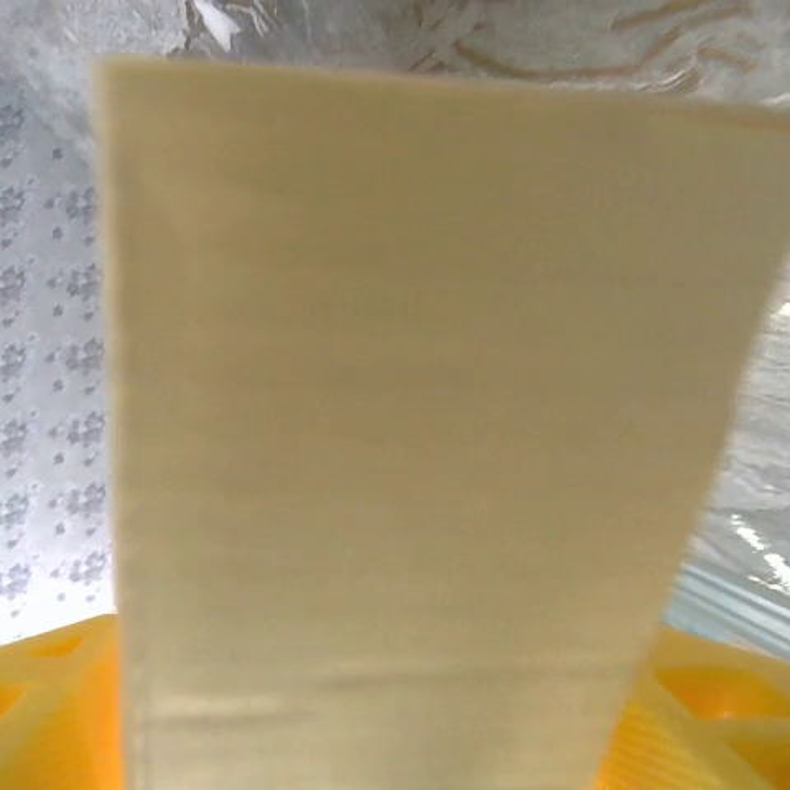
* **the cardboard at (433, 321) height off gripper centerline, wrist view:** up by 5 centimetres
